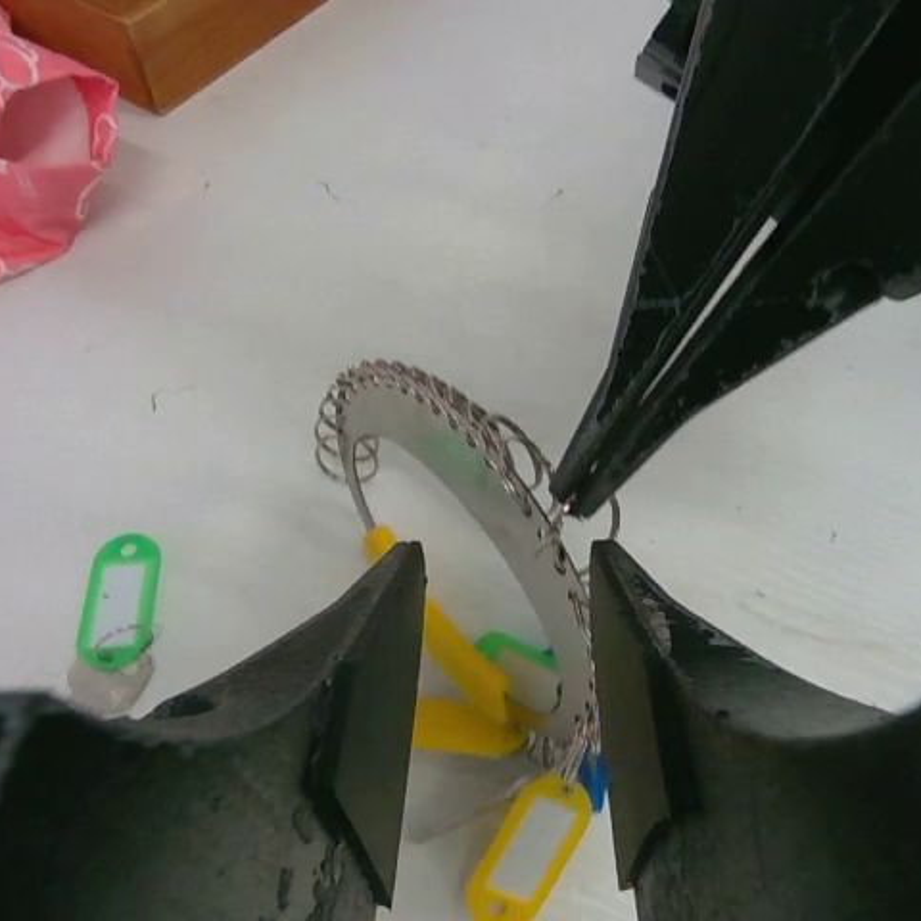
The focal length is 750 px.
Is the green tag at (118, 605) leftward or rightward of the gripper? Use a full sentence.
Horizontally, the green tag at (118, 605) is offset from the gripper to the left.

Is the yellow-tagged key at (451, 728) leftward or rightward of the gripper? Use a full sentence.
Horizontally, the yellow-tagged key at (451, 728) is offset from the gripper to the left.

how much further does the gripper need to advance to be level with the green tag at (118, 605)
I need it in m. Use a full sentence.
Ignoring sideways offset, the green tag at (118, 605) is ahead of the fingertips along the tool axis by 0.042 metres.

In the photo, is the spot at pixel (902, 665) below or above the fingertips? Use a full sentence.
In the photo, the spot at pixel (902, 665) is below the fingertips.

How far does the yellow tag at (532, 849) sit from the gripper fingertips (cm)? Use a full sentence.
From the end effector fingertips to the yellow tag at (532, 849) it is 10.5 centimetres.

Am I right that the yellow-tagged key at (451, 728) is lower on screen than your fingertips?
Yes.

